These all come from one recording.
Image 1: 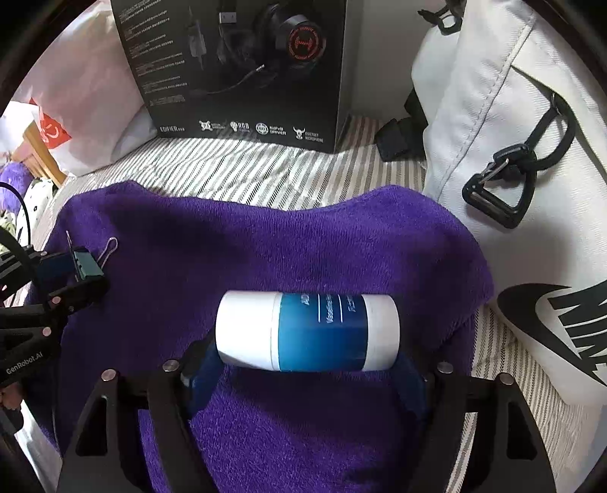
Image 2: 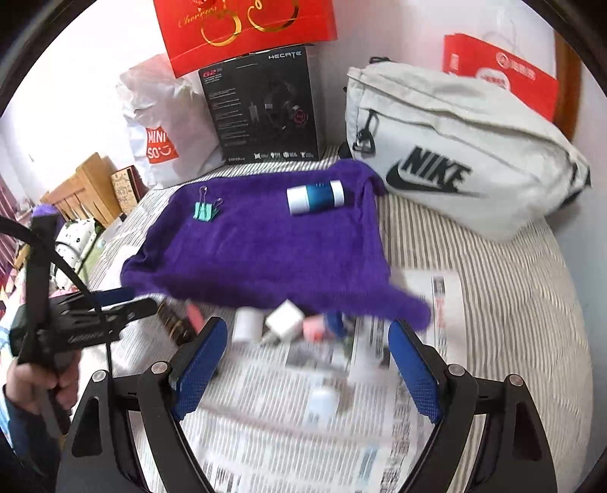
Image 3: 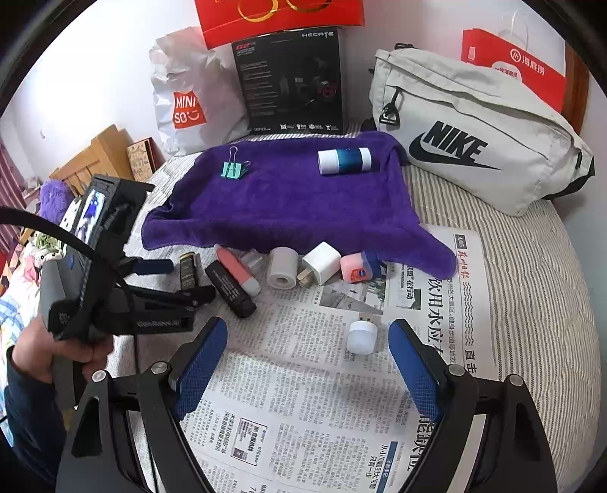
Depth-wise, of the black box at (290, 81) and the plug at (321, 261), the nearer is the plug.
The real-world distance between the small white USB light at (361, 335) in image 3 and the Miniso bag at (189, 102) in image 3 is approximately 493mm.
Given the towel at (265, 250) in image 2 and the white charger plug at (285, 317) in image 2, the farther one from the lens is the towel.
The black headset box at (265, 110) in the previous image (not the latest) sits 362mm from the camera.
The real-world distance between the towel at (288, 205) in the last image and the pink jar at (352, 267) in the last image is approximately 140mm.
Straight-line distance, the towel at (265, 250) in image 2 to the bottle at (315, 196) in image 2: 97mm.
